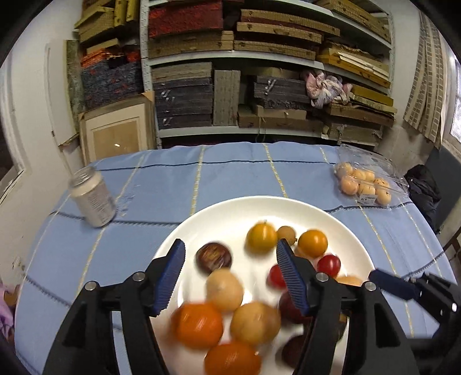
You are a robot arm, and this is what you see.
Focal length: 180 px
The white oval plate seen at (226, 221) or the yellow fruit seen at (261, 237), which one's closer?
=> the yellow fruit
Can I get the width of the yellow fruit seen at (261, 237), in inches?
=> roughly 1.4 in
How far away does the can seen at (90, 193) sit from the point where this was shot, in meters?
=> roughly 0.201 m
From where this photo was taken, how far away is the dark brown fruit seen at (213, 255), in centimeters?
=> roughly 18.3 cm
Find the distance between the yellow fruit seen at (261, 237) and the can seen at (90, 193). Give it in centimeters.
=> roughly 24.7 cm
